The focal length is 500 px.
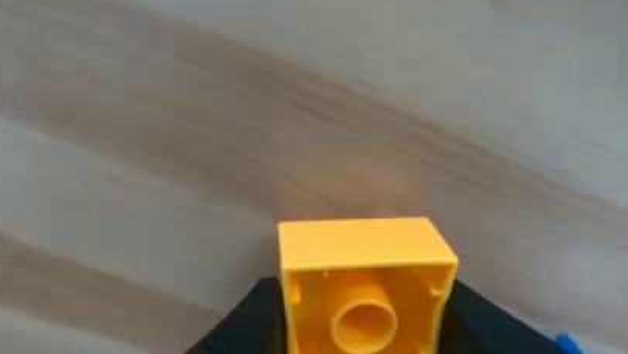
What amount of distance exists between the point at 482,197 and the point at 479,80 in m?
0.026

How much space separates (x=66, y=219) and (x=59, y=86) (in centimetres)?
2.8

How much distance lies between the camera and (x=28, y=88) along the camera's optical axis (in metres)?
0.096

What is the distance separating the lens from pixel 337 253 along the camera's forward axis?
0.091 m

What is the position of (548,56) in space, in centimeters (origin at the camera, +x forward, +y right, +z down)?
(10.4, 4.8, -2.4)

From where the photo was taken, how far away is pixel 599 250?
12.2 cm

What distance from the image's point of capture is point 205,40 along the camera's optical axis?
0.097 metres

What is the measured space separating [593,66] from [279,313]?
81 millimetres

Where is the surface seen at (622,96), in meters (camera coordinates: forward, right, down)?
(0.108, 0.066, -0.017)

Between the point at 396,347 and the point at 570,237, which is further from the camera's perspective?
the point at 570,237

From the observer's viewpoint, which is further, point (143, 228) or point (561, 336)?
point (561, 336)

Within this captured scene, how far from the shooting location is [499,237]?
0.118 meters

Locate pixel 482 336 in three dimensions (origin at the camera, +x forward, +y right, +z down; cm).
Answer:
(7.4, 2.6, 2.4)

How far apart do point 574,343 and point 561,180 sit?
4.6cm

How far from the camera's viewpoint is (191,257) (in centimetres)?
11.2

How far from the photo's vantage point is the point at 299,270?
0.283 ft

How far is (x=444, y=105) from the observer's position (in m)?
0.105

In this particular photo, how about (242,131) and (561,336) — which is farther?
(561,336)

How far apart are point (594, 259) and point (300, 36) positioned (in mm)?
89

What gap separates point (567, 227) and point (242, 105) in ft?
0.265

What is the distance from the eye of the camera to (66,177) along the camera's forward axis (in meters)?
0.103
